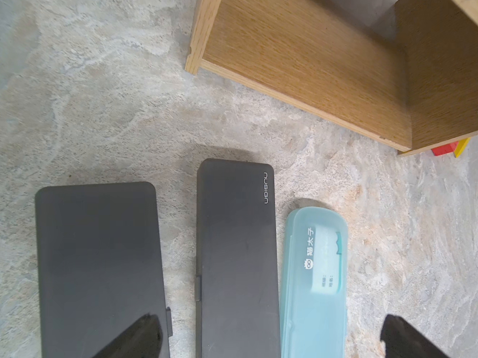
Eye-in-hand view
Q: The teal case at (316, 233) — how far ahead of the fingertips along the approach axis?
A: 5.5 inches
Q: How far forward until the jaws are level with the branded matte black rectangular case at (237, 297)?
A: 3.0 inches
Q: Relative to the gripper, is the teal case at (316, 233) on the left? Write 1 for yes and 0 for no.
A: 0
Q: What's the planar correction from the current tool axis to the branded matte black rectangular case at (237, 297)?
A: left by 1.1 inches, down by 3.0 inches
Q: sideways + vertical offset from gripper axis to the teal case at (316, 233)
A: right by 1.8 inches, down by 2.5 inches
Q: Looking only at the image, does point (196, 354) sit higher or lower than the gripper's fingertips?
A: lower
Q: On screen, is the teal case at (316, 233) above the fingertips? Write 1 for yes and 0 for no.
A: 1
